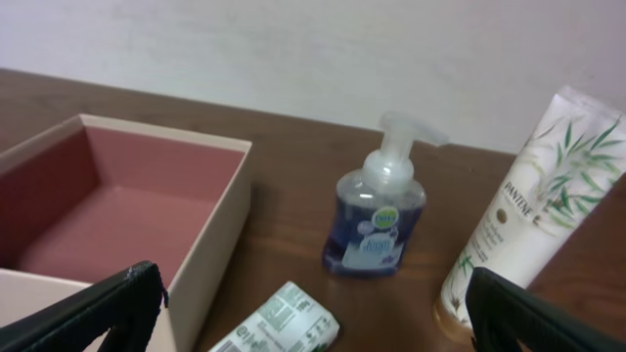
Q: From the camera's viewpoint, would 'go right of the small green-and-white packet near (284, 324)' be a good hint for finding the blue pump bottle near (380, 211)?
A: yes
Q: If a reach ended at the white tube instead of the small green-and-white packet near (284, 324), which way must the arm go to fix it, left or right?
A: left
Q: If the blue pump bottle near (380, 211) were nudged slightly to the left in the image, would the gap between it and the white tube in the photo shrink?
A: no
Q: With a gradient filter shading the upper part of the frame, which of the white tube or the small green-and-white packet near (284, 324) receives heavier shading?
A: the white tube
